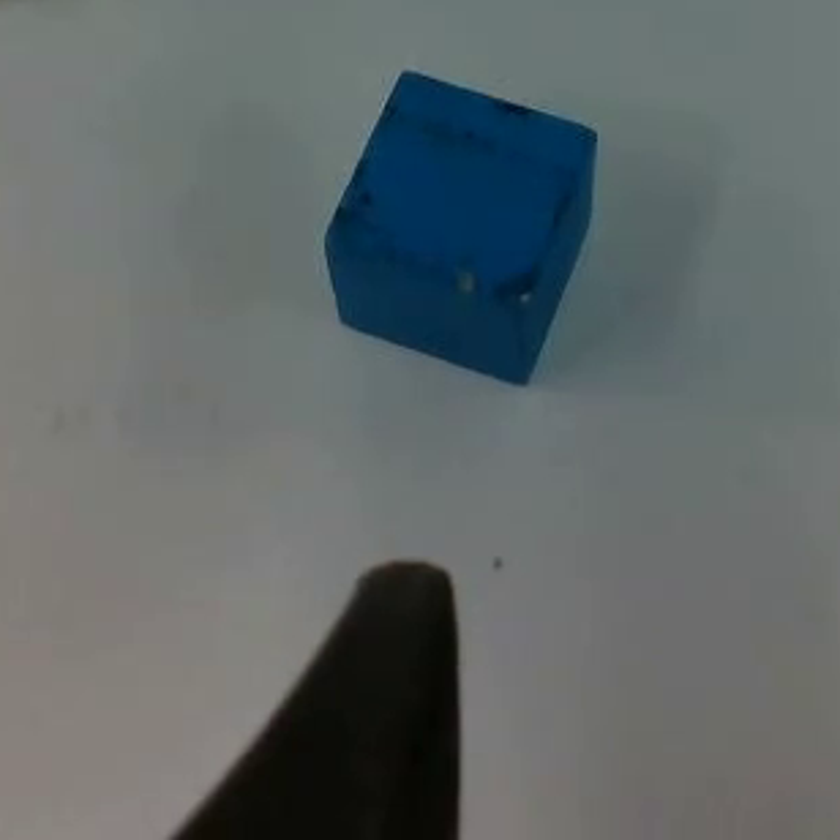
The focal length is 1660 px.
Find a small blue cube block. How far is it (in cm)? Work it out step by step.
Position in the image: (456, 233)
Endpoints: (417, 351), (500, 102)
Size in pixels = √((500 − 417)² + (351 − 102)²) = 262 px
Actual size ≈ 6.5 cm
Depth = focal length × actual size / size in pixels = 1660 × 6.5 / 262 = 41.2 cm
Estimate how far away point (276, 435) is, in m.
0.406
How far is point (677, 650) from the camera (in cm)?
38.1
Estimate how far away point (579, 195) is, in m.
0.390
